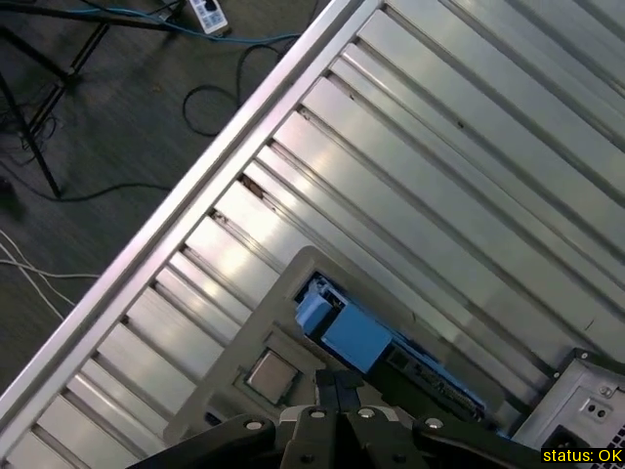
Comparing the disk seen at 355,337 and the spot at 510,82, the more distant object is the spot at 510,82.
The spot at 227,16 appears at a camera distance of 119.3 cm.
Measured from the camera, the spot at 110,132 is 117.5 cm away.
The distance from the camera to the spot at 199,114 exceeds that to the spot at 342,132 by 83.8 cm.
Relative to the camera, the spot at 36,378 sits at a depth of 33.3 cm.
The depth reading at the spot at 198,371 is 33.5 cm.
